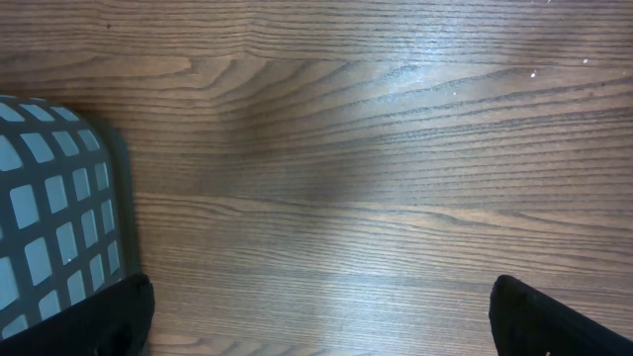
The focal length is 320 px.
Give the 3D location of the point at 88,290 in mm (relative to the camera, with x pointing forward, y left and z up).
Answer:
(231, 166, -81)

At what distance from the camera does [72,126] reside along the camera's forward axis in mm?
228

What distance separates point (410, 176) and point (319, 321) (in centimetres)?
17.4

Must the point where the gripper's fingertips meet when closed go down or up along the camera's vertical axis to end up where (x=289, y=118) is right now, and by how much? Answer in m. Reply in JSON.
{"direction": "up", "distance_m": 0.085}

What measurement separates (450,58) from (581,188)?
159 millimetres

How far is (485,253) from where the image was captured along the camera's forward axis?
0.293 meters

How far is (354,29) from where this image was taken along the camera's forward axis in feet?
0.825

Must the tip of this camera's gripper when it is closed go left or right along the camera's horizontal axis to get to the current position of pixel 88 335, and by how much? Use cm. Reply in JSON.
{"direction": "left", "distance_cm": 4.9}

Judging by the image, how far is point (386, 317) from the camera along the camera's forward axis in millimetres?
319

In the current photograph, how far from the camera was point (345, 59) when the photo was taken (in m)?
0.258

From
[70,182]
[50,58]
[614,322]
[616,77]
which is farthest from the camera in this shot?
[614,322]

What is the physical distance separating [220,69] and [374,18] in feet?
0.431

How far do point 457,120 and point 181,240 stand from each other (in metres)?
0.276

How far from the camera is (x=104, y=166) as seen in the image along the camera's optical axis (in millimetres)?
248

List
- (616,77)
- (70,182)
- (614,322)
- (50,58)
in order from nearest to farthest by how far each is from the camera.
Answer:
(70,182) < (616,77) < (50,58) < (614,322)

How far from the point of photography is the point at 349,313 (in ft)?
1.053

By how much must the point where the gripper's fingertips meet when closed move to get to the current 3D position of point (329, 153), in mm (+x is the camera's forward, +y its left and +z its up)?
(184, -12, 56)

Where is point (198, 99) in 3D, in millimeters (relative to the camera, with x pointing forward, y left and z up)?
(275, 102, 68)

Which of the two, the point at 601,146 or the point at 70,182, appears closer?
the point at 70,182

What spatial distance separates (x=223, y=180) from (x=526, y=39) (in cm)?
27.4

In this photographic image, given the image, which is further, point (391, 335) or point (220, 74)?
point (391, 335)

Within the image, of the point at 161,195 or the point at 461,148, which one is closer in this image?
the point at 461,148

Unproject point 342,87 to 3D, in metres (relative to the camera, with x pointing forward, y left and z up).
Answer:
(0.264, -0.021, 0.075)

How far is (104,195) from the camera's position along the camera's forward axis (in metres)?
0.248

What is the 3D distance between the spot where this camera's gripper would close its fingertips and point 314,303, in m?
0.243

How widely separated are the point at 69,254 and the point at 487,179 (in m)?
0.321

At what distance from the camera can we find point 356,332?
326 millimetres
